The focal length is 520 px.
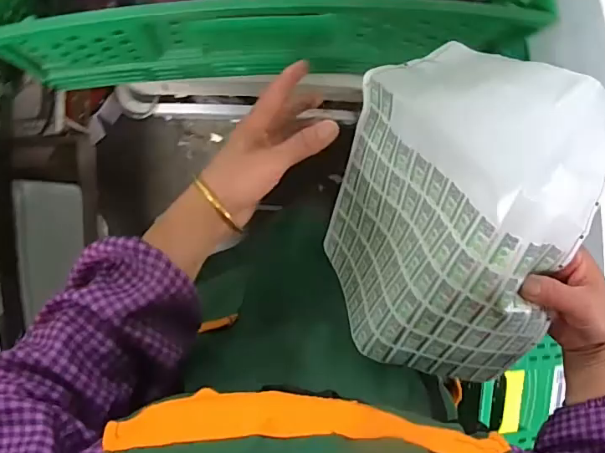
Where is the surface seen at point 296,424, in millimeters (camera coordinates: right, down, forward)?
(-4, 98, 241)

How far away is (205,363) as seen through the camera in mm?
404

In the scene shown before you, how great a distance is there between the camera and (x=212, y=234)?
395 mm

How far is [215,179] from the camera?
0.385 metres

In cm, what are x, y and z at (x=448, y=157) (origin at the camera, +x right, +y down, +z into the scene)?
(10.1, -4.8, 34.6)

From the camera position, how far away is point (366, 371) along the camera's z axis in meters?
0.398

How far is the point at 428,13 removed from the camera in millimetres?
496

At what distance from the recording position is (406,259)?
15.33 inches

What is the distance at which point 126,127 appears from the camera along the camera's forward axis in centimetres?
130.0

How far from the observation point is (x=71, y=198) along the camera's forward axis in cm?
80.0

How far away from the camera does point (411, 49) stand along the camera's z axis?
0.546 meters

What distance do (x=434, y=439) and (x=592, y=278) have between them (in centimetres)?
18.8

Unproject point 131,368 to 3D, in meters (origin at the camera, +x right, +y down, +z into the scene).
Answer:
(-0.127, 0.104, 0.354)
